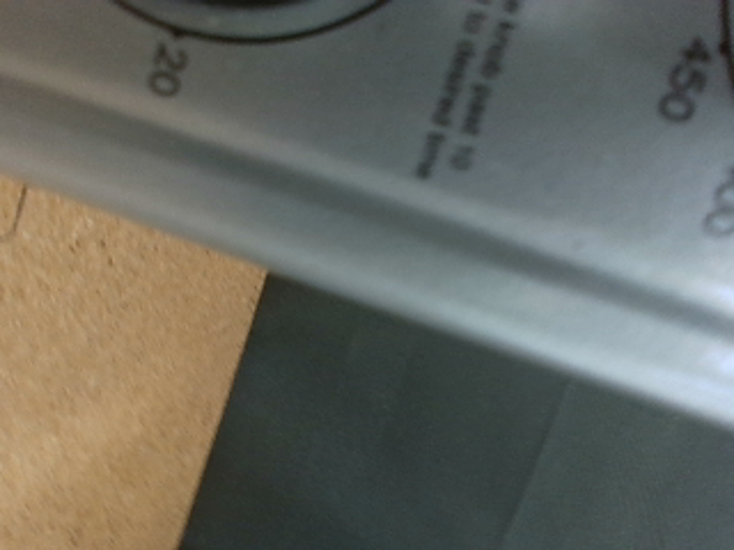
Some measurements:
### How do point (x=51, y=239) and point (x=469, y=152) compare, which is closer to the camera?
point (x=469, y=152)

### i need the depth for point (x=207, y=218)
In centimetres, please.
6.2

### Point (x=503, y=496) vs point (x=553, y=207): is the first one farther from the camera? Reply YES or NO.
YES

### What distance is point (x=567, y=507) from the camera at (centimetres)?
40.3

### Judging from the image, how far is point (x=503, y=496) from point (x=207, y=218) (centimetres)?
38.7

